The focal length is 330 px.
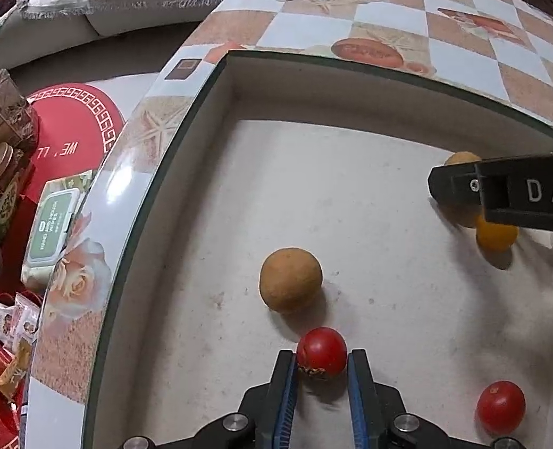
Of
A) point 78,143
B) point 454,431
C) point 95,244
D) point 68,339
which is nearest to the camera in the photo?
point 454,431

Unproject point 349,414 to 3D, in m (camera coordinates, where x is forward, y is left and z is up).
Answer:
(0.110, -0.027, -0.074)

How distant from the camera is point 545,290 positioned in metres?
0.13

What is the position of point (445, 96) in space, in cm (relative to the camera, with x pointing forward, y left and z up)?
(15.4, -8.9, 7.4)

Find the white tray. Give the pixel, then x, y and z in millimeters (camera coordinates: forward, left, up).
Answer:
(374, 168), at (163, -50, 30)

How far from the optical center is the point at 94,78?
1101mm

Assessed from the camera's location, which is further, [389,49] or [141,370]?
[389,49]

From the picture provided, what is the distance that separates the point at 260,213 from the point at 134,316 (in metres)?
0.07

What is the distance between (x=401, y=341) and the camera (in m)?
0.12

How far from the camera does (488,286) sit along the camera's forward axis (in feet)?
0.43

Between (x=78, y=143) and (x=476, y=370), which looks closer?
(x=476, y=370)

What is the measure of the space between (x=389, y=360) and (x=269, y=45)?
8.80 inches

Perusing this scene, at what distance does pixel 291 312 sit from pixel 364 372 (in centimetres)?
4.4

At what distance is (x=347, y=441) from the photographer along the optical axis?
0.11 metres

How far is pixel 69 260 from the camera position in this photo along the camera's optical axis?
15.6 cm

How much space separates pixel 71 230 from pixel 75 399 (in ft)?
0.30

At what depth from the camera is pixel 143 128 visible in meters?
0.19

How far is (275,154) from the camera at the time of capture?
0.17 meters
